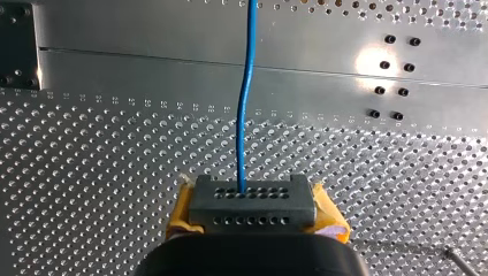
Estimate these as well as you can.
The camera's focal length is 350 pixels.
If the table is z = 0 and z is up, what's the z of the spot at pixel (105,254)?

It's 0 inches up.

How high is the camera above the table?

It's 17 inches up.

